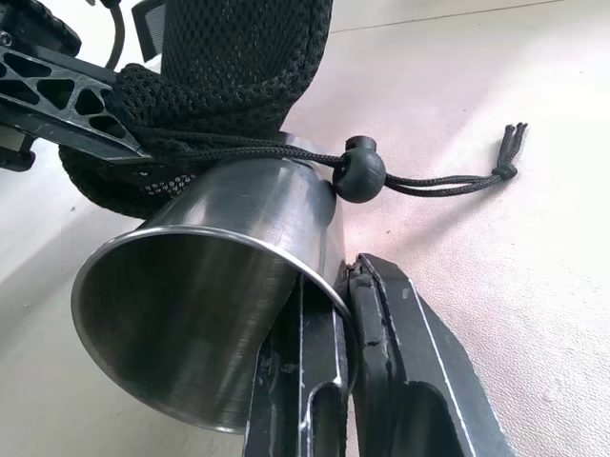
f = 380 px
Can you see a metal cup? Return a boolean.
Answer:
true
